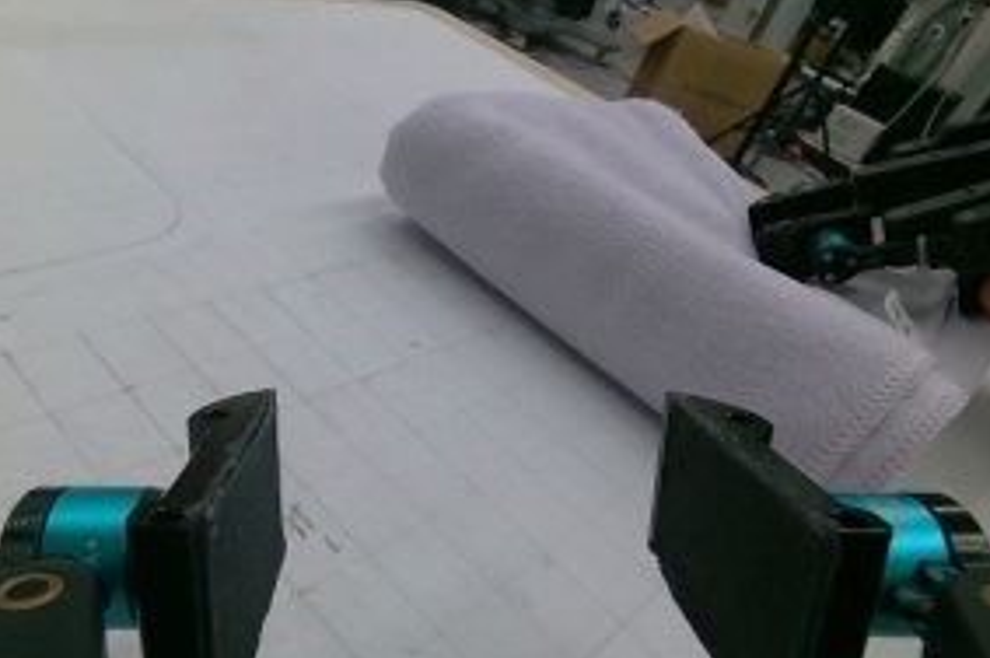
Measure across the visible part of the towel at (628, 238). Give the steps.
True size: about 18.3 cm
Opposite edges: (416, 113), (943, 424)
Apparent size = sqrt((943 - 416)^2 + (424 - 113)^2) = 612 px
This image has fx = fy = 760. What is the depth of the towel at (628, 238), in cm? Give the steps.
Depth = focal length * true size / apparent size = 760 * 18.3 / 612 = 22.7 cm
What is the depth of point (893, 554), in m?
0.074
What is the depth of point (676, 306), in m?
0.224
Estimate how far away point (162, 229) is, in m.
0.248
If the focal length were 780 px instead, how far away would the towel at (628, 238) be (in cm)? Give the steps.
Depth = focal length * true size / apparent size = 780 * 18.3 / 612 = 23.3 cm
